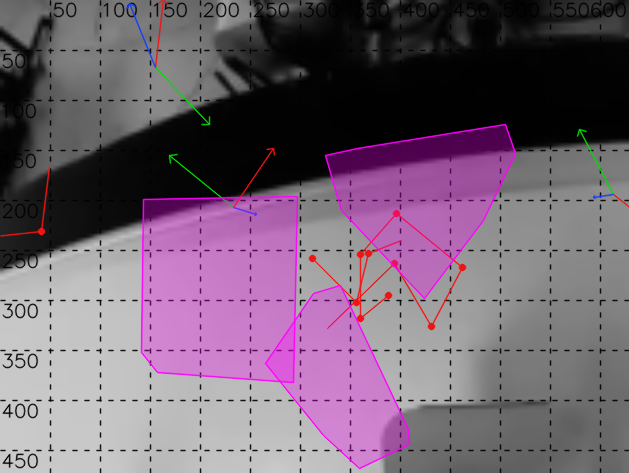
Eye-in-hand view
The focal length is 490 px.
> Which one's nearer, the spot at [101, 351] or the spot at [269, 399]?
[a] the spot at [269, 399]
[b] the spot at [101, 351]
a
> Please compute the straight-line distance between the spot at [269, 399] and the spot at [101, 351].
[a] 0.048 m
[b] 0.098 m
b
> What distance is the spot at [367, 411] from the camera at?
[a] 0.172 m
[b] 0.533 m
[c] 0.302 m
a
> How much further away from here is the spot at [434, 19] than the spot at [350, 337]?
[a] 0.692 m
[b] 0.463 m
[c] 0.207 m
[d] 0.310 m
a
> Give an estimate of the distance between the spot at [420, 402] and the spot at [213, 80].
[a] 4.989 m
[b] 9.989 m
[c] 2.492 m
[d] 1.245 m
d
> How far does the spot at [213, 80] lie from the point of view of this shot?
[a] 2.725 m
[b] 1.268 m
b
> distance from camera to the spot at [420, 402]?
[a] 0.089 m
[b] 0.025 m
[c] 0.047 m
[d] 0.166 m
d
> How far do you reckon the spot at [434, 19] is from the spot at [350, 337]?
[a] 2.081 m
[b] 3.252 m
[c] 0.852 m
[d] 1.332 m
c
